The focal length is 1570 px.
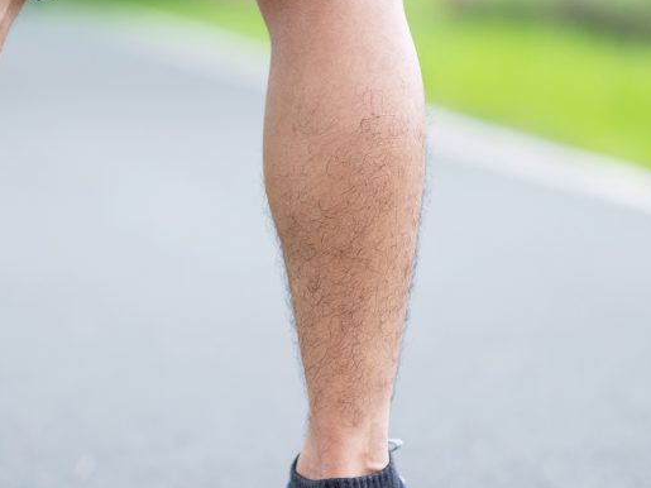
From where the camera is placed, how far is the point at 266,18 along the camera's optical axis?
1902 millimetres

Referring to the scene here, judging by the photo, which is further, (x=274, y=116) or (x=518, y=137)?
(x=518, y=137)

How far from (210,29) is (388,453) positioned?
1746 cm

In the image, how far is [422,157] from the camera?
1.85m

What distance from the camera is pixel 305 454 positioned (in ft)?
6.06

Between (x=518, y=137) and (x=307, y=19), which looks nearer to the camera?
(x=307, y=19)

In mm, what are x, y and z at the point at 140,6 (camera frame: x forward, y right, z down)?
(26846, -3170, -4069)

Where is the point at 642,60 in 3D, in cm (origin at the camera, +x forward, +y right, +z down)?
(1276, 257, -149)

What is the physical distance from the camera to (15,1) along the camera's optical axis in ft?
6.03

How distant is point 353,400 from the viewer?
5.93ft

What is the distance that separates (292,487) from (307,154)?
40 centimetres

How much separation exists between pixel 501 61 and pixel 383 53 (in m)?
11.3

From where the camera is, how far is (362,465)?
1830 millimetres

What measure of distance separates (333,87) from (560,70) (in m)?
10.4

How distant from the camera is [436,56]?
1381 centimetres

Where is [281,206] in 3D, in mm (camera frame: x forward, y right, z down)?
(1826, -52, -43)

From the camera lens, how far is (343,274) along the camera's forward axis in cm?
181

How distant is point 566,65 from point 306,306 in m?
10.9

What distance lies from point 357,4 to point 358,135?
0.16 metres

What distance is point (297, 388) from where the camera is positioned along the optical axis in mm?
3176
